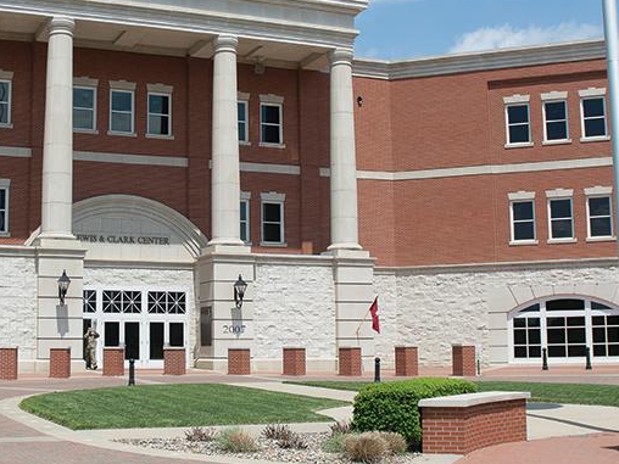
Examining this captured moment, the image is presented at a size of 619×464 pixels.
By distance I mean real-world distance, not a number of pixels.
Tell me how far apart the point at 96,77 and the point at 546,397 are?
24604 millimetres

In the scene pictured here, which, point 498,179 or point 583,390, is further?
point 498,179

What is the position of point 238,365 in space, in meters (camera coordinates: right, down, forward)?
(-2.75, 5.14, 38.24)

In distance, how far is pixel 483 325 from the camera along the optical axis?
46862 mm

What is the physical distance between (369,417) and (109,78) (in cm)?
2941

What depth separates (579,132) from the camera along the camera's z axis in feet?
157

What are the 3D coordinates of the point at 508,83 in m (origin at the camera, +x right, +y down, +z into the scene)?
(9.34, -7.07, 48.58)

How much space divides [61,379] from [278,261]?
12.1 metres

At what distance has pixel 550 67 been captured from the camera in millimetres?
48288

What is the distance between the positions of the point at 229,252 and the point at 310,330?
5038 millimetres

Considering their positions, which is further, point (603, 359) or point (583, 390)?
point (603, 359)

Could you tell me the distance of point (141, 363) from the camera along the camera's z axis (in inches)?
1624

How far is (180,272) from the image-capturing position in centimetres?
4245

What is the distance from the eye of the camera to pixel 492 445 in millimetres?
17242

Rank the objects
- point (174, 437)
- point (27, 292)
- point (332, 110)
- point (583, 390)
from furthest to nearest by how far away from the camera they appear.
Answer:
1. point (332, 110)
2. point (27, 292)
3. point (583, 390)
4. point (174, 437)

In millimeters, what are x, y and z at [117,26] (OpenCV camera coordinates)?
(-7869, -8476, 40141)

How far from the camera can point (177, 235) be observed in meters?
43.5

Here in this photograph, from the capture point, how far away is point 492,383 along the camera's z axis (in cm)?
2925

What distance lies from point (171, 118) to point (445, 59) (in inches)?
539

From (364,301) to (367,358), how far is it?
2664 mm

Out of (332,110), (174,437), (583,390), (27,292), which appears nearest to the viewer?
(174,437)

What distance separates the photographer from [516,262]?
1848 inches
